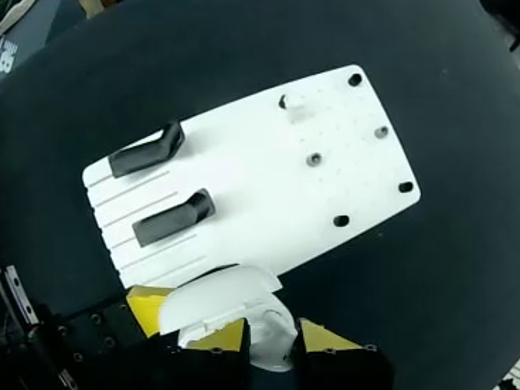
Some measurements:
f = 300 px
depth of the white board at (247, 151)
From where the picture was taken, the white board at (247, 151) is about 26.0 cm away.
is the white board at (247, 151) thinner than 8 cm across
no
